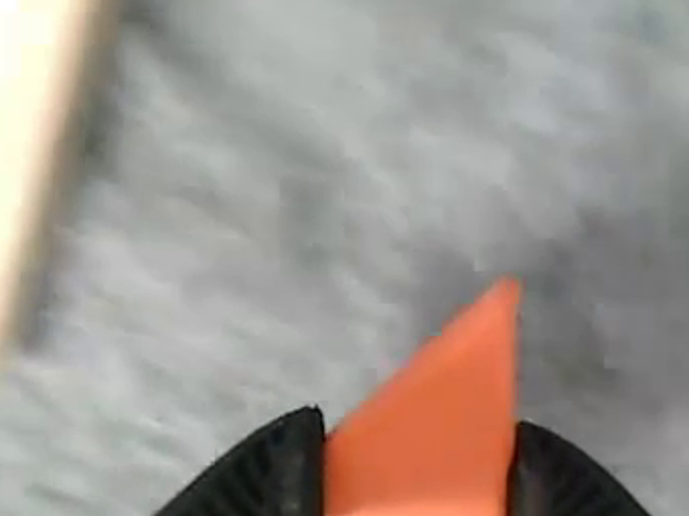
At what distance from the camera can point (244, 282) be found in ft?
0.444

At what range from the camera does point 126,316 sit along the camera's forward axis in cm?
14.5

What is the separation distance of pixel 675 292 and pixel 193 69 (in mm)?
68

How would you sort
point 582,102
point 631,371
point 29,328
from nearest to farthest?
point 582,102
point 631,371
point 29,328

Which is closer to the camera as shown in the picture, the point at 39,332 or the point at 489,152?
the point at 489,152

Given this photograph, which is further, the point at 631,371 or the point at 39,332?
the point at 39,332

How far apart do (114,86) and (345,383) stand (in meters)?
0.054

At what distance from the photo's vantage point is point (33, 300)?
14.8 cm

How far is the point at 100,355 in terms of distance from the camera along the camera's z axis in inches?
5.98

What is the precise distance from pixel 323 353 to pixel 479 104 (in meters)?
0.048

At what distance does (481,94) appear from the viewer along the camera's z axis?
0.109 metres

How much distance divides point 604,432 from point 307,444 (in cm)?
4.7

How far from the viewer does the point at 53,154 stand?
0.407 feet

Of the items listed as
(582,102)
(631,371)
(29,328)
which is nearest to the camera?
(582,102)

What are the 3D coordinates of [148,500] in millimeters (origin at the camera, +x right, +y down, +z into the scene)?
(-35, 44, 170)

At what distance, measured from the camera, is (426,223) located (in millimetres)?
121

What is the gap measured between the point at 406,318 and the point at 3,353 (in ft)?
0.229

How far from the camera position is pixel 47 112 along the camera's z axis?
0.117 meters

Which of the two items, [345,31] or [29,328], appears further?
[29,328]

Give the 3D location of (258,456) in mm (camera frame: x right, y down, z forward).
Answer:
(-10, 24, 113)

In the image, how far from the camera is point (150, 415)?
0.157 metres

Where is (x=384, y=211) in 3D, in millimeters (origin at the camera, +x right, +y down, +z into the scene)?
(5, -6, 122)

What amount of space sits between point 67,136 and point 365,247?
0.136 ft
